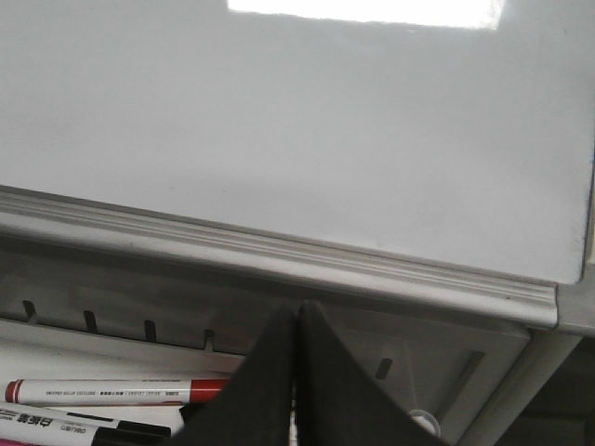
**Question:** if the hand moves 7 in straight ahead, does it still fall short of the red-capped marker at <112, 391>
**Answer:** no

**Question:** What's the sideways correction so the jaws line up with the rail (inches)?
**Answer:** left by 0.3 in

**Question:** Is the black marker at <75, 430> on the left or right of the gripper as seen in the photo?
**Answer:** left

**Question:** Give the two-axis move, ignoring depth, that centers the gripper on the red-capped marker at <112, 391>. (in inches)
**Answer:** left by 4.6 in and down by 5.2 in

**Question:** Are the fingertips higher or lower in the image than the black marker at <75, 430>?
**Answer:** higher

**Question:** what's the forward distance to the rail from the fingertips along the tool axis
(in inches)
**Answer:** 3.2 in

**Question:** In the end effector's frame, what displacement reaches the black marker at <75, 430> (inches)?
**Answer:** left by 5.2 in, down by 5.6 in and forward by 4.3 in

